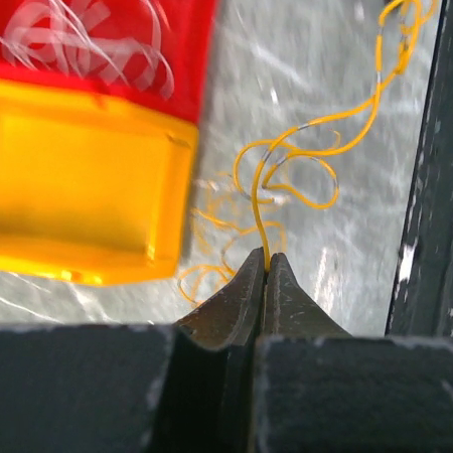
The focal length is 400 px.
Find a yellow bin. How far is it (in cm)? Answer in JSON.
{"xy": [79, 176], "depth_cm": 32.6}
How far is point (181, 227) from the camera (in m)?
0.308
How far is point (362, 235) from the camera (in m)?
0.350
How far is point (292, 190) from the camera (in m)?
0.343
